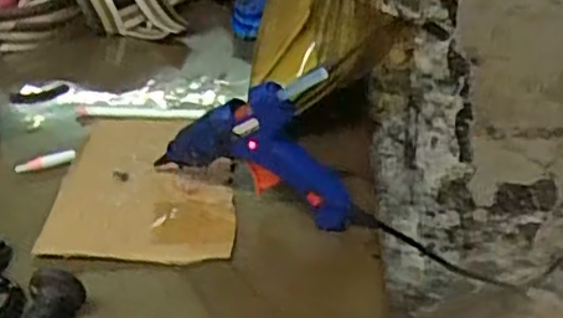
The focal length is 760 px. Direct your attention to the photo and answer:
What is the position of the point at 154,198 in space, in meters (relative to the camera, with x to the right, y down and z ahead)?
(-0.091, 0.028, 0.545)

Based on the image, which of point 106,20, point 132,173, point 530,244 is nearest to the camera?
point 132,173

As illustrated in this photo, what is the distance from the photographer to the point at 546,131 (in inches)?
22.17

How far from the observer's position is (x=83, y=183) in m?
0.551

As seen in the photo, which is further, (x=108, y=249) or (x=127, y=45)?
(x=127, y=45)

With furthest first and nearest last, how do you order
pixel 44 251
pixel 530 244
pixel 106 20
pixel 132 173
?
pixel 106 20
pixel 530 244
pixel 132 173
pixel 44 251

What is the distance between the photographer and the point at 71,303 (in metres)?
0.435

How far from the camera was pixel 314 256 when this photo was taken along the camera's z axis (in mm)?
507

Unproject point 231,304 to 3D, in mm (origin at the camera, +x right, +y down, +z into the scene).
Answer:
(-31, 90, 472)

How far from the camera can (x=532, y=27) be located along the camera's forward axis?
20.50 inches

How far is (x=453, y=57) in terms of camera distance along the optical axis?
1.757 feet

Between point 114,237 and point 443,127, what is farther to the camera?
point 443,127

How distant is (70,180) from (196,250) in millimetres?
120

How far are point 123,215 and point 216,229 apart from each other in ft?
0.219

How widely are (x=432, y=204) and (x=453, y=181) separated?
3.1 centimetres

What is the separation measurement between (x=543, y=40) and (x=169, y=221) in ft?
0.939

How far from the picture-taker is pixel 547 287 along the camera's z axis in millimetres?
658

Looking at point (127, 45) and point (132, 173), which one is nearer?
point (132, 173)

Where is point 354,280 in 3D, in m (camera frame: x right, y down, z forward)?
(0.046, 0.077, 0.485)

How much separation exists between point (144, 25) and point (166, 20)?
0.024 m

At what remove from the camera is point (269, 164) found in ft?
1.666

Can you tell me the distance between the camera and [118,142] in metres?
0.602

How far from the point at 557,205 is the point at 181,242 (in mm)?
303
